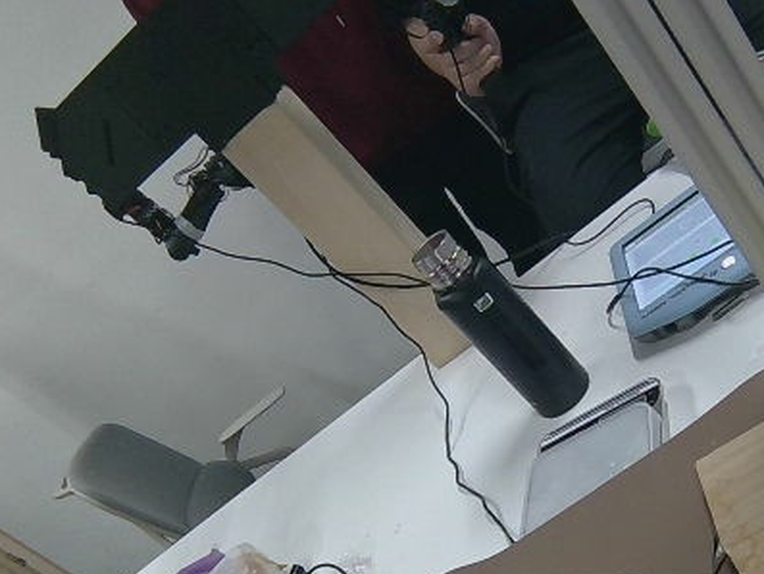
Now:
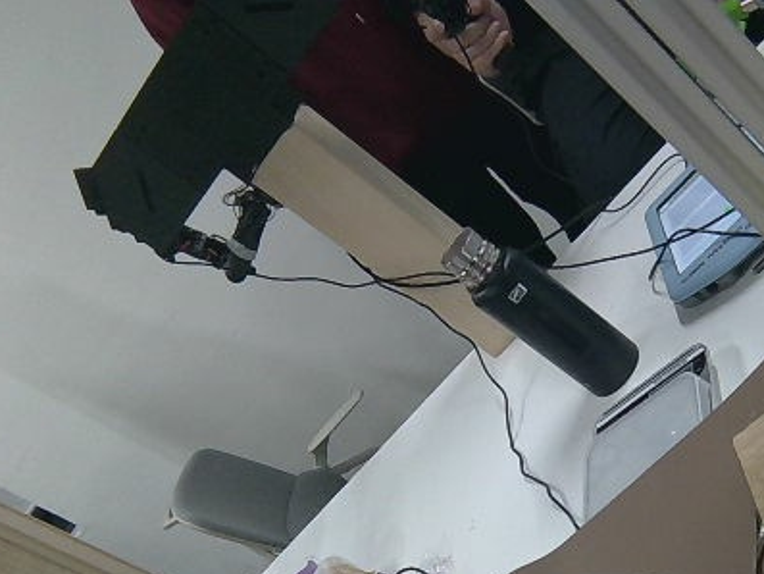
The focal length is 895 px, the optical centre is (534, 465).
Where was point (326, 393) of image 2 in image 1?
[243, 387]
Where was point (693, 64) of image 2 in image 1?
[719, 96]
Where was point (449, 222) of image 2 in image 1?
[413, 228]
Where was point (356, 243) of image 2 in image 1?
[319, 233]
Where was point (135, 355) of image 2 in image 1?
[47, 317]
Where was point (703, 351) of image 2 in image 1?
[657, 385]
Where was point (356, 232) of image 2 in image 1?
[320, 221]
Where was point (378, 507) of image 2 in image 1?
[296, 502]
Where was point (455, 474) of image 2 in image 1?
[384, 477]
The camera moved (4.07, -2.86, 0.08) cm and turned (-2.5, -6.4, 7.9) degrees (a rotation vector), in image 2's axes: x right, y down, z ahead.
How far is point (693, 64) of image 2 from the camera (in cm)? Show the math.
Match in image 1: (719, 96)
Lens distortion: small
Without the rotation = (719, 96) rotated by (2.5, 6.4, -7.9) degrees = (772, 8)
Parallax in x = 772 - 693 = 79 px
Pixels from centre = 772 - 534 = 238 px
Depth = (focal length * move right - pixels from centre * move ahead) / parallax = (895 * 4.07 - 238 * 0.08) / 79 = (3642.65 - 19.04) / 79 = 3623.61 / 79 = 45.9 cm
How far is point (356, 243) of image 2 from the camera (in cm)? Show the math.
Match in image 1: (319, 233)
Lens distortion: small
Without the rotation = (319, 233) rotated by (2.5, 6.4, -7.9) degrees = (388, 221)
Parallax in x = 388 - 356 = 32 px
Pixels from centre = 388 - 534 = -146 px
Depth = (focal length * move right - pixels from centre * move ahead) / parallax = (895 * 4.07 - (-146) * 0.08) / 32 = (3642.65 - (-11.68)) / 32 = 3654.33 / 32 = 114.2 cm
